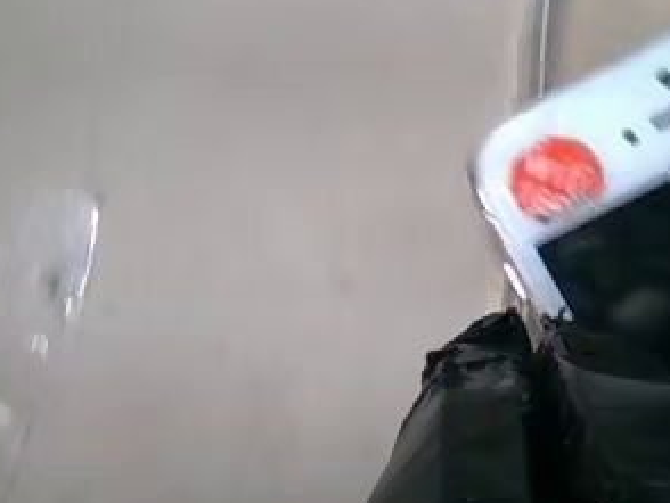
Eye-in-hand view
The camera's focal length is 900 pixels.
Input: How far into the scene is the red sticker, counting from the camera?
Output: 11.2 cm.
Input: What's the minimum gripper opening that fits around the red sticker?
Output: 1.1 cm.
